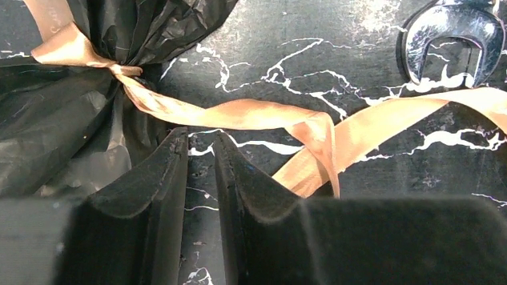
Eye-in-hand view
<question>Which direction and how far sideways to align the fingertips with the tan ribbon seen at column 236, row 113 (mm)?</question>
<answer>Just about 20 mm right.</answer>
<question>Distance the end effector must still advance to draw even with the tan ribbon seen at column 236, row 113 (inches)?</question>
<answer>1.3 in in the pointing direction.</answer>
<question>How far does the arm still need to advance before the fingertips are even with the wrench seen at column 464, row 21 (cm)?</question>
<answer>Roughly 6.4 cm.</answer>
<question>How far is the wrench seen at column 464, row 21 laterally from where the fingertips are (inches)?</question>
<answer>I'd say 5.5 in right.</answer>
